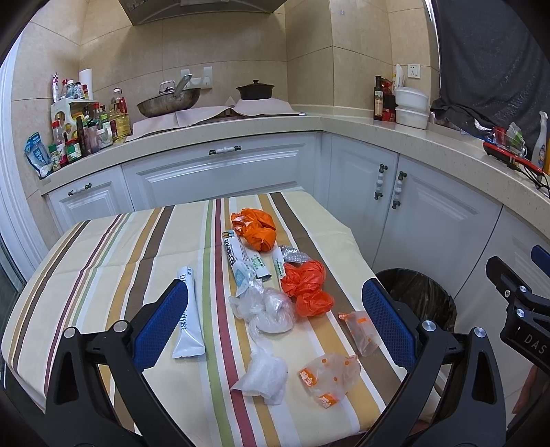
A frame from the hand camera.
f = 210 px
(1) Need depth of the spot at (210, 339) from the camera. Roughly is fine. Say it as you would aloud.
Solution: two hundred thirteen millimetres
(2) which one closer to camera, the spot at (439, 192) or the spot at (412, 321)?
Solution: the spot at (412, 321)
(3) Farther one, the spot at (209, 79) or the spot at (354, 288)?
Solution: the spot at (209, 79)
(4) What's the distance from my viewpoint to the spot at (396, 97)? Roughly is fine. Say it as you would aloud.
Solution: seven hundred seventy-seven millimetres
